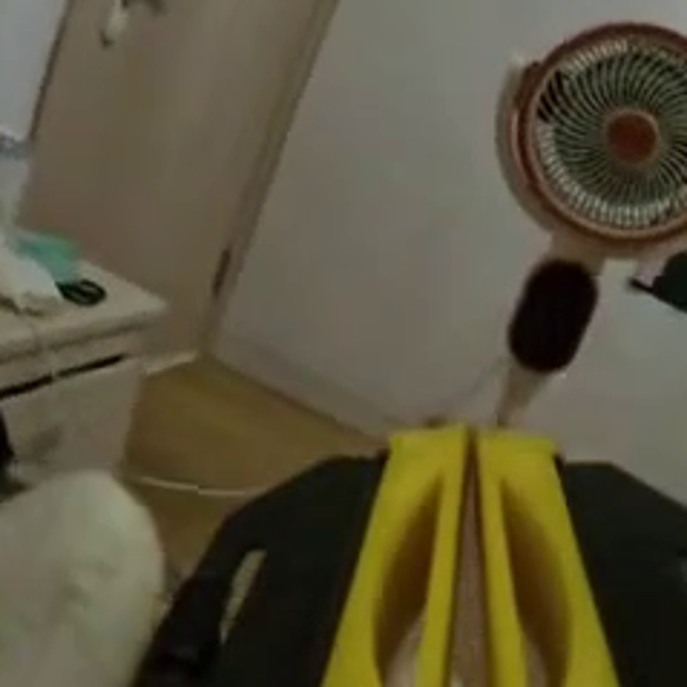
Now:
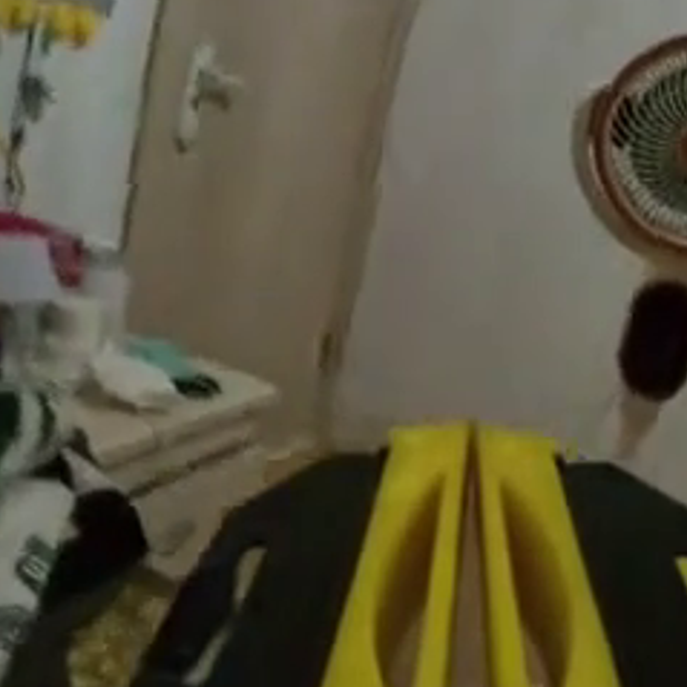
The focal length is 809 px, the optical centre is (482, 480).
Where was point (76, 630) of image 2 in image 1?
out of view
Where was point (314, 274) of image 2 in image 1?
[219, 192]
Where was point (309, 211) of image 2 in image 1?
[223, 127]
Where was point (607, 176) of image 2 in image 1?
[527, 148]
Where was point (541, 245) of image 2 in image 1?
[451, 198]
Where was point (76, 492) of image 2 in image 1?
out of view
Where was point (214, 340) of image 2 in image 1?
[107, 245]
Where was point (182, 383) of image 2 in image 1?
[67, 288]
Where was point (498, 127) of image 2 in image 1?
[428, 73]
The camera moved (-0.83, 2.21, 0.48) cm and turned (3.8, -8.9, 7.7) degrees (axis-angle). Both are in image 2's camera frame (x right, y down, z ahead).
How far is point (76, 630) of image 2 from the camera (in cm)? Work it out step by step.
Same point in image 1: out of view, so can't triangulate
Estimated depth: about 106.6 cm
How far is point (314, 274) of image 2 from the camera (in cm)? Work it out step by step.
Same point in image 1: (219, 192)
Lens distortion: too large to triangulate
Estimated depth: about 337.2 cm
